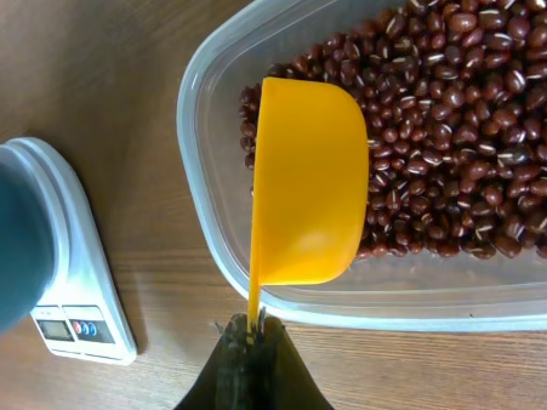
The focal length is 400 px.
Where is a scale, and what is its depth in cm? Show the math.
Pixel: (77, 313)
Endpoints: (19, 138), (93, 360)
Size in pixels = √((93 - 19)² + (360 - 138)²) = 234 px
True size ≈ 21.9 cm
Distance from the camera = focal length × true size / size in pixels = 400 × 21.9 / 234 = 37.4 cm
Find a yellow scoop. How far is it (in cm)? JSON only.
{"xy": [311, 166], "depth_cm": 10.3}
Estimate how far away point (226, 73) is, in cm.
15.8
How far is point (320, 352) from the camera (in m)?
0.240
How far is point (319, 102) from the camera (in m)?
0.111
